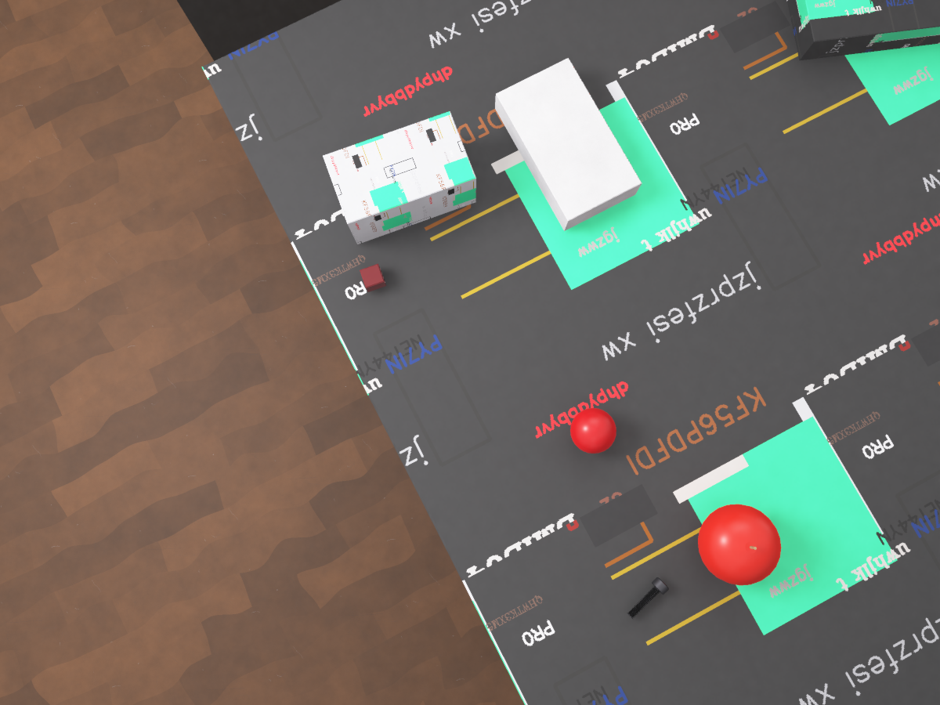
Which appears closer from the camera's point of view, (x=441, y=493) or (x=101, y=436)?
(x=441, y=493)

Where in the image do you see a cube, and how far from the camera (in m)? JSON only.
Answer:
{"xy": [373, 277], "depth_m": 0.792}

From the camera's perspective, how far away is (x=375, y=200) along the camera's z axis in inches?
29.64

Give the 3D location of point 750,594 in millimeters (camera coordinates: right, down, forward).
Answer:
(264, 228, 764)

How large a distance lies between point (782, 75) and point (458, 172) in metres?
0.366

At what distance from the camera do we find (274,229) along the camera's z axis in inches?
57.90

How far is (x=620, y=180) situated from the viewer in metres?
0.792

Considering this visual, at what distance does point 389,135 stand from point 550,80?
0.573ft

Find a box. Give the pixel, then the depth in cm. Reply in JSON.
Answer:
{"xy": [402, 177], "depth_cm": 75.6}

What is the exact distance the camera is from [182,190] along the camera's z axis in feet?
4.864

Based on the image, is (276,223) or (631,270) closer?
(631,270)

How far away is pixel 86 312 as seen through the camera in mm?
1448

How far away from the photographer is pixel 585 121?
80.1cm

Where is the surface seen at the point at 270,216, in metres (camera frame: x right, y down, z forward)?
(-0.362, -0.247, 1.475)

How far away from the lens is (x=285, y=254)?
1464mm

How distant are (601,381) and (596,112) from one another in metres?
0.266

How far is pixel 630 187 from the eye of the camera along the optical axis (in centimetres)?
79.0

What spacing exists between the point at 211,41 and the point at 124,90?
275 millimetres

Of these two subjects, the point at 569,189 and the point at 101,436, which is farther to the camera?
the point at 101,436
